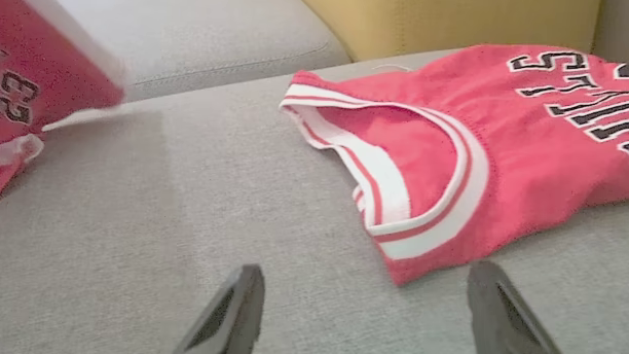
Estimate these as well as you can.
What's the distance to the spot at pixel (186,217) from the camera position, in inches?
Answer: 10.8 in.
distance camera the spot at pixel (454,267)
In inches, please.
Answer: 8.8 in.
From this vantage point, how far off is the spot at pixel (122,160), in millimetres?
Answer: 341 mm.
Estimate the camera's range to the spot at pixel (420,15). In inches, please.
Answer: 24.9 in.
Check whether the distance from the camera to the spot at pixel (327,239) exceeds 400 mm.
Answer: No.
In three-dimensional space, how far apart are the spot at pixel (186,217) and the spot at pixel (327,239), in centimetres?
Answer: 7.9 cm.
